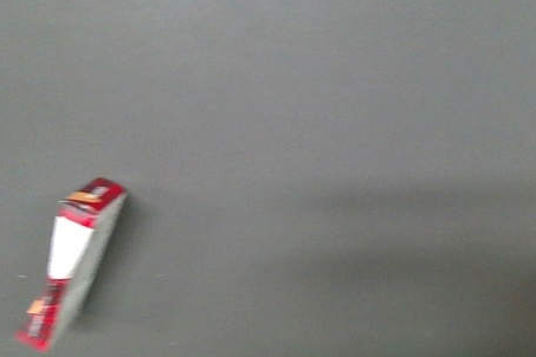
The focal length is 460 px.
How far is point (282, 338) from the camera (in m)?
0.67
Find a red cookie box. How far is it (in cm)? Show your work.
Location: (73, 261)
Edges: (34, 348), (102, 179)
Size in pixels = √((102 - 34)² + (348 - 179)²) = 182 px
Physical size ≈ 22.8 cm
Depth = focal length · physical size / size in pixels = 460 · 22.8 / 182 = 57.6 cm
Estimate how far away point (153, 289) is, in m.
0.66
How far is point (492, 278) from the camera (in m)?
0.63
